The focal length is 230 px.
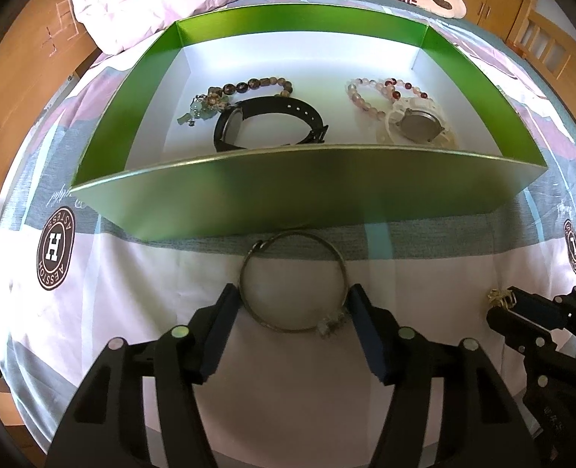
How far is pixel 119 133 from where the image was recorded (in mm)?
102

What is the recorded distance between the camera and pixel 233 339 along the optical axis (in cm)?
11.6

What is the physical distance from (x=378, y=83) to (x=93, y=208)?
0.253 m

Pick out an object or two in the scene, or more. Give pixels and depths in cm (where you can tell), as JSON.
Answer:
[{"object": "small sparkly charm", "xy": [330, 322], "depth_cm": 11.8}, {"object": "translucent white watch", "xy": [418, 121], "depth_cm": 13.6}, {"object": "green cardboard box", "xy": [292, 192], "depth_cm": 9.4}, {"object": "patchwork bedsheet", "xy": [104, 290], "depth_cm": 12.3}, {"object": "thin round metal bangle", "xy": [292, 281]}, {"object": "black strap watch", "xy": [265, 121], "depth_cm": 16.8}]

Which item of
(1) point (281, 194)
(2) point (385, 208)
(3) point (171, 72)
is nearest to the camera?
(1) point (281, 194)

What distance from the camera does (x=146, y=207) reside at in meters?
0.092

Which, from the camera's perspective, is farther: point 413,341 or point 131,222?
point 131,222

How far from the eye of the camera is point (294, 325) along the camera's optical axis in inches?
4.69

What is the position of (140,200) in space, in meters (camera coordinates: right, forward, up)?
(-0.064, 0.085, 0.014)

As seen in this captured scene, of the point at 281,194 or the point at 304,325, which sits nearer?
the point at 281,194

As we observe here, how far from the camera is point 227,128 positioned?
0.133m

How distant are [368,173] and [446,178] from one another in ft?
0.143

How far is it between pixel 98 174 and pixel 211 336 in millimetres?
98

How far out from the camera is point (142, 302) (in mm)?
121

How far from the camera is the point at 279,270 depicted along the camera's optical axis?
0.130 metres

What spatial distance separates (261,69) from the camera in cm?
19.6

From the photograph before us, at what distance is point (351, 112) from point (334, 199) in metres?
0.116

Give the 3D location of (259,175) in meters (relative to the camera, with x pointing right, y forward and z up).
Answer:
(-0.010, 0.080, 0.021)
